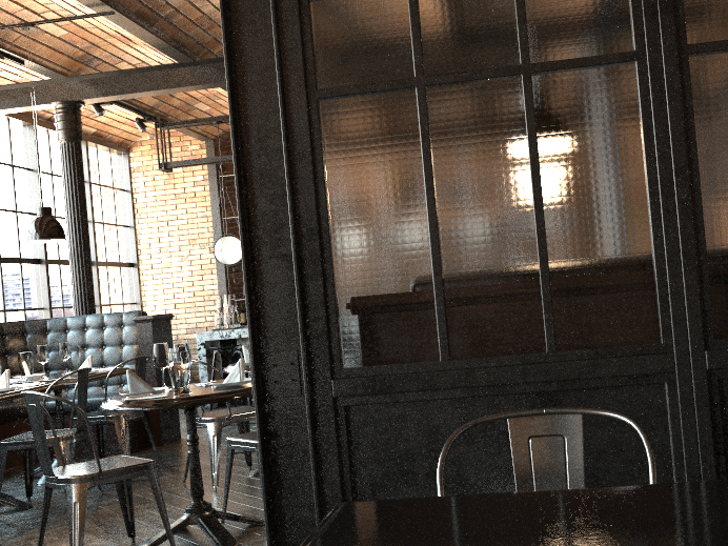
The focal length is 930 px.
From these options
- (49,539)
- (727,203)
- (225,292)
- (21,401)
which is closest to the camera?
(727,203)

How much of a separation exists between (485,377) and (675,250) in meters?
0.65

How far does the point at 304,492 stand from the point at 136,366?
14.4ft

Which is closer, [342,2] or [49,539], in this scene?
[342,2]

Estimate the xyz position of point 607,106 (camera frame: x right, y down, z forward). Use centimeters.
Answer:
(70, -48, 266)

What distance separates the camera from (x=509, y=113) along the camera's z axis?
2.71 meters

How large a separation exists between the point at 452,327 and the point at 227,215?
10847 millimetres

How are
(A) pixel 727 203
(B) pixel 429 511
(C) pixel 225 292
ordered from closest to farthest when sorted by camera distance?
1. (B) pixel 429 511
2. (A) pixel 727 203
3. (C) pixel 225 292

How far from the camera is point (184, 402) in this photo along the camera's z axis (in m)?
4.37

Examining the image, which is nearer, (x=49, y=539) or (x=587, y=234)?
(x=587, y=234)

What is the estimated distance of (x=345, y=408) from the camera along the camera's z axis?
2788mm

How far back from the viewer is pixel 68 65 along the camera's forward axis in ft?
29.2

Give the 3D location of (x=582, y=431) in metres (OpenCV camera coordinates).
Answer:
(0.50, 0.36, 2.10)

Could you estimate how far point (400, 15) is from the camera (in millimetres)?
2770

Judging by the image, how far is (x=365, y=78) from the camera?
2.79m

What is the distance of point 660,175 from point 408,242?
745 millimetres

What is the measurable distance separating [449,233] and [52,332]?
660cm

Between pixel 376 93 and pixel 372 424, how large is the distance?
986mm

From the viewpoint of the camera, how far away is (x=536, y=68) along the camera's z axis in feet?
8.79

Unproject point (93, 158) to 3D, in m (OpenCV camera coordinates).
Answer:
(-3.51, -1.49, 12.31)

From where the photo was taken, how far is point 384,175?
109 inches

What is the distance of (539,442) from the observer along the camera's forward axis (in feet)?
6.99

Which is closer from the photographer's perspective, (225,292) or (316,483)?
(316,483)
